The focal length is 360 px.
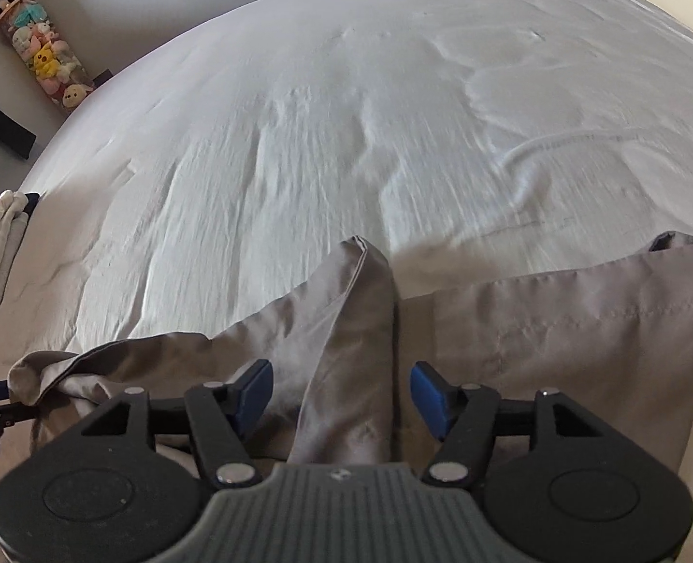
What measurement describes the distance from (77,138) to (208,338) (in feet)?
2.64

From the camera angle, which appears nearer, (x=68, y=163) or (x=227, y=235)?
(x=227, y=235)

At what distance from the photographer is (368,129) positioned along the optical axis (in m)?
0.32

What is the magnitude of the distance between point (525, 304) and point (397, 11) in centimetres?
54.9

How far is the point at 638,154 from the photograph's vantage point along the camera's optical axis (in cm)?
22.3

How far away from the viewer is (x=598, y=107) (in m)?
0.26

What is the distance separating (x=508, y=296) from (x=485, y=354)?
0.134ft

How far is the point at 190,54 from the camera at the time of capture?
2.187ft

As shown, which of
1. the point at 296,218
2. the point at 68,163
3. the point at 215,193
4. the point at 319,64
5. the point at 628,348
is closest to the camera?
the point at 628,348

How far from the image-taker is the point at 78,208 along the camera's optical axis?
0.44 meters

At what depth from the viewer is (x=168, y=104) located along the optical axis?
1.700ft

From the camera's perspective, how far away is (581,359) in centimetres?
17.0

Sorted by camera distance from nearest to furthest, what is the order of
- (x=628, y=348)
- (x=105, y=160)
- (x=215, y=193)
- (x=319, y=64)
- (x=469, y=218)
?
1. (x=628, y=348)
2. (x=469, y=218)
3. (x=215, y=193)
4. (x=319, y=64)
5. (x=105, y=160)

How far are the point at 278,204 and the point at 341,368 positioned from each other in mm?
187

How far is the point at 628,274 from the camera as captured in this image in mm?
176

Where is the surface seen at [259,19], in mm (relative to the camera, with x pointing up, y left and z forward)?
(607, 200, 656)

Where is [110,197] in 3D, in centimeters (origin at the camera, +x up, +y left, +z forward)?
(11.6, 32.8, 41.5)

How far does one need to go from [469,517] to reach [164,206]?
1.322 ft

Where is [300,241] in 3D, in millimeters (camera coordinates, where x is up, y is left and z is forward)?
(30, 35, 274)

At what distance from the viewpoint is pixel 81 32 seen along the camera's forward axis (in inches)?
48.94

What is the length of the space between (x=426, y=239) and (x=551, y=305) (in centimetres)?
9.6
